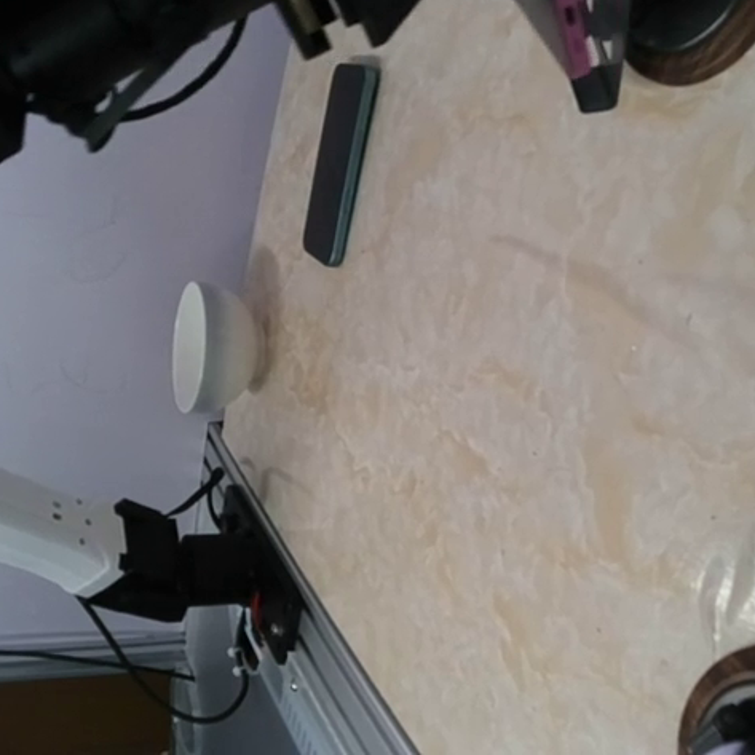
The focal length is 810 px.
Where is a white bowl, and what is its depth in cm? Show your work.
Pixel: (217, 343)
Edges: (216, 286), (216, 411)
Size in pixels = 411 - 286 = 125 px
Real size: about 10.8 cm
Depth = focal length * real size / size in pixels = 810 * 10.8 / 125 = 70.0 cm
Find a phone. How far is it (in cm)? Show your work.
Pixel: (355, 80)
Edges: (319, 261), (358, 63)
Size in pixels = sqrt((358 - 319)^2 + (261 - 63)^2) = 202 px
Real size: about 14.6 cm
Depth = focal length * real size / size in pixels = 810 * 14.6 / 202 = 58.5 cm
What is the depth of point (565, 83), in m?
0.375
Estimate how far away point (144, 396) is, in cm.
82.2
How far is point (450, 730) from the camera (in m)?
0.431
